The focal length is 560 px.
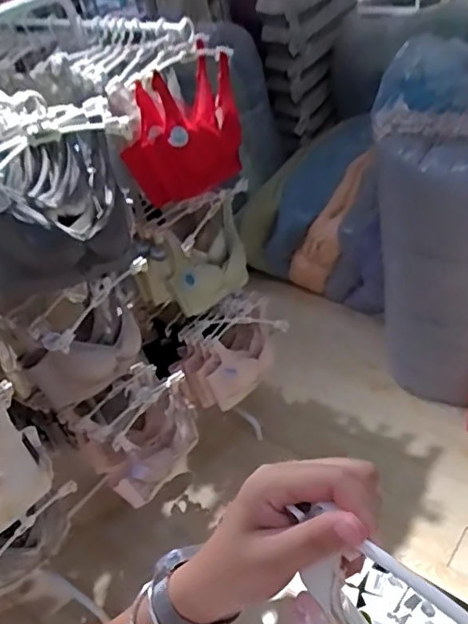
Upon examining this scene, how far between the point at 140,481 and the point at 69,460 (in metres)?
0.320

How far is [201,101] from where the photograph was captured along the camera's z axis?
4.209ft

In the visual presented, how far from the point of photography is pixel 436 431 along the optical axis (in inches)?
69.40

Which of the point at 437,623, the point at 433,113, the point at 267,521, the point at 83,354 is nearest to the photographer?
the point at 267,521

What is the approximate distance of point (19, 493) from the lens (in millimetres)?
1098

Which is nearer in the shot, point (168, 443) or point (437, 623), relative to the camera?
point (437, 623)

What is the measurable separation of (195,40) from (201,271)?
48.7cm

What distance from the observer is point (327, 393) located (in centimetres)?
206.1

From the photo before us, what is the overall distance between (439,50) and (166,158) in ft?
3.068

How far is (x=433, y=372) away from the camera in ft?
5.942

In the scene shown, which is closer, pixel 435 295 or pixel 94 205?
pixel 94 205

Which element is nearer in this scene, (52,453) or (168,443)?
(168,443)

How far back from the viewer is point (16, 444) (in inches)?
43.39

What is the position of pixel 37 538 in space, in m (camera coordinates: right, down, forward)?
(-0.448, 0.519, 1.262)

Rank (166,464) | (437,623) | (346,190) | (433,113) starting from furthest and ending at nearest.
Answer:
(346,190), (433,113), (166,464), (437,623)

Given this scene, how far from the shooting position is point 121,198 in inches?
44.47

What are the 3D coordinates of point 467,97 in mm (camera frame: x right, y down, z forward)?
(627, -559, 1560)

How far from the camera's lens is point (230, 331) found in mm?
1610

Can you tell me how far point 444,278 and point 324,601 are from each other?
1520 millimetres

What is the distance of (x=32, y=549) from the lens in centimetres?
122.3

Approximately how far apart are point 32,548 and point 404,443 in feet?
3.791

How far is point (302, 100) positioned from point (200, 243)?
1.566 m

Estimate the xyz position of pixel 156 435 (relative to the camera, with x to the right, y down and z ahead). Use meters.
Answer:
(-0.207, 0.337, 1.501)
